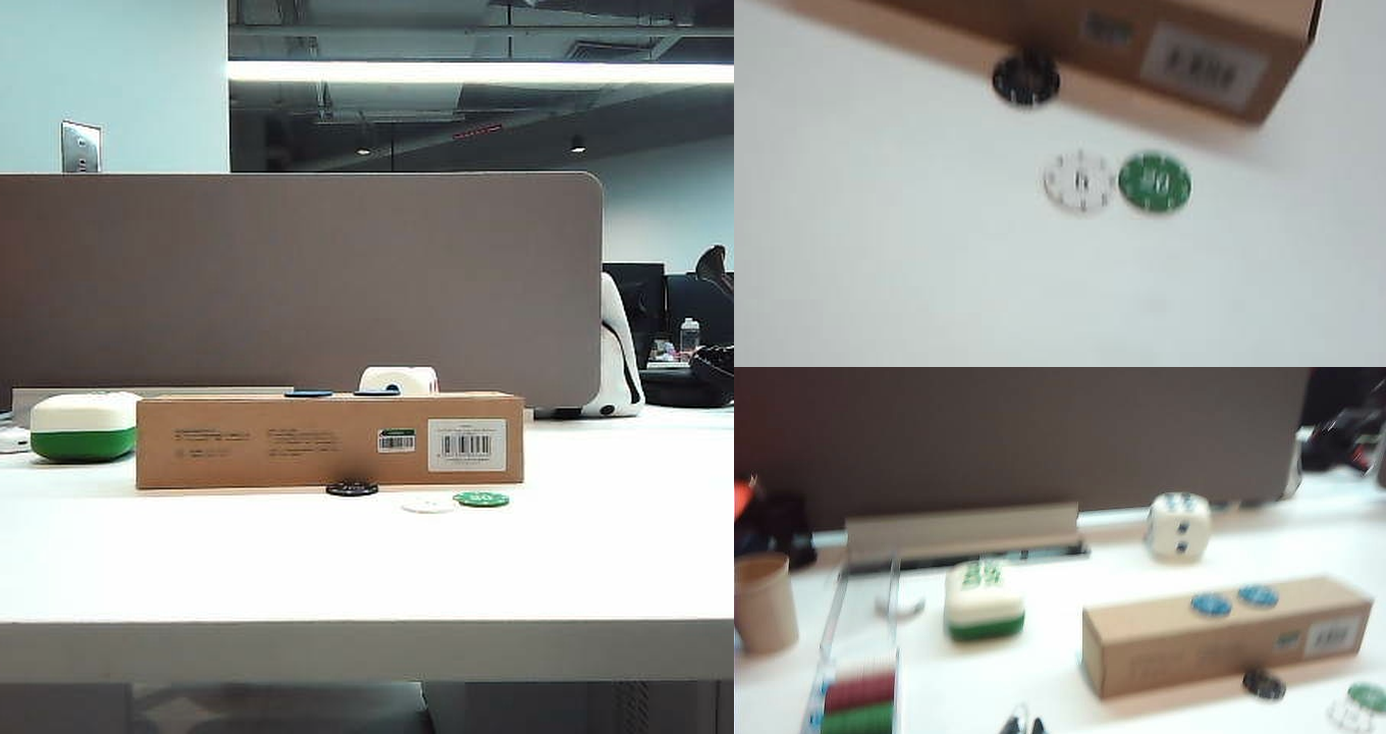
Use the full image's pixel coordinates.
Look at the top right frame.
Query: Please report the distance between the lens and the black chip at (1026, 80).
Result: Approximately 42.7 cm.
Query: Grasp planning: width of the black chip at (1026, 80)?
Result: About 3.9 cm.
